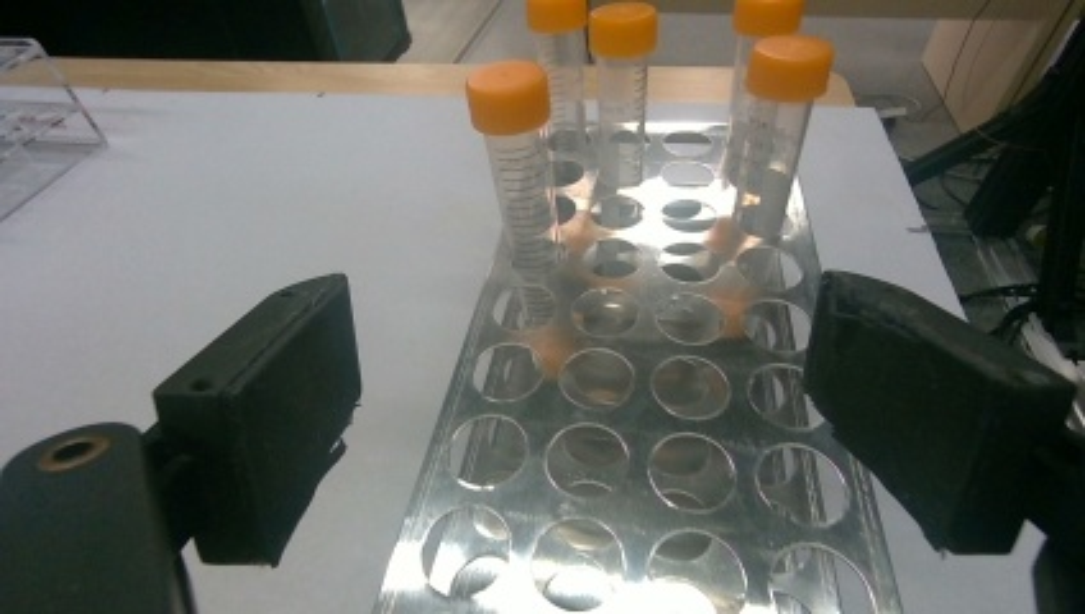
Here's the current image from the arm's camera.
At what distance from the camera does the orange-capped tube located at (789,57) appear, in cm? Digits only.
14.2

Find the true width of the orange cap located at (507,83). Measure in cm. Digits only.
2.0

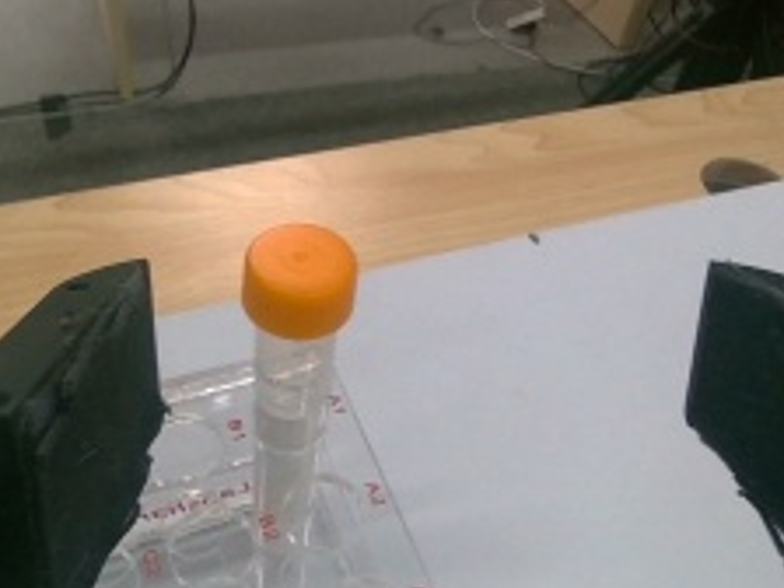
At what distance from the camera does the orange cap appear, in cm? Digits only.
13.8

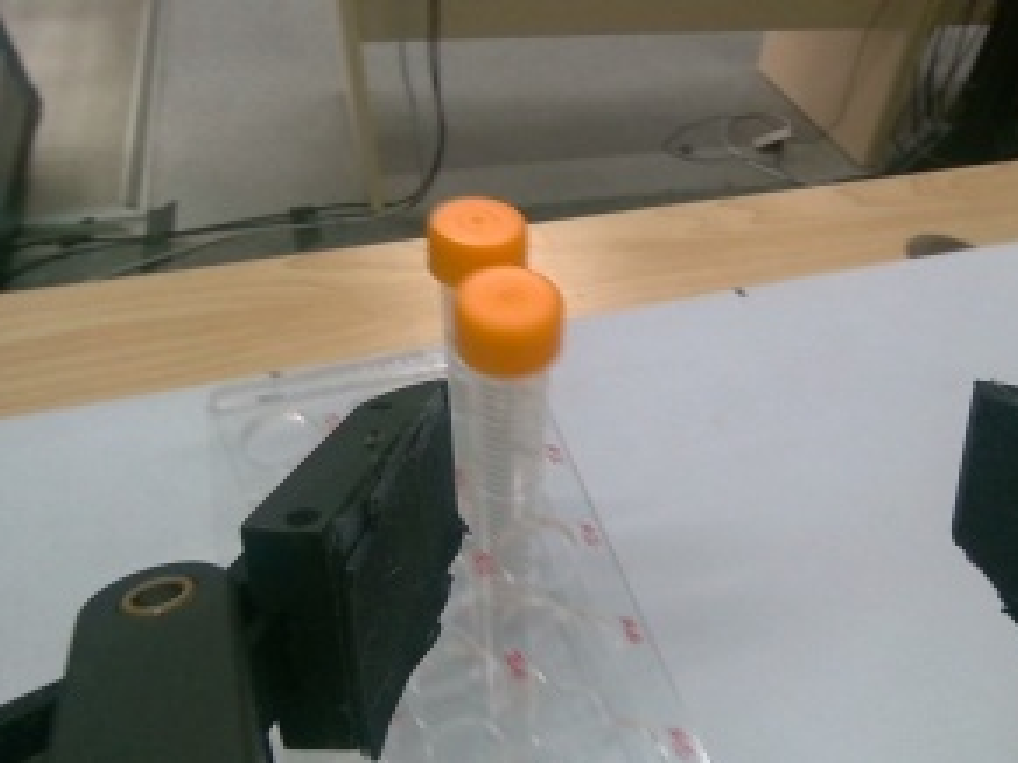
At what distance from the camera does the orange cap located at (509,299) appear, in cm? Digits only.
14.2

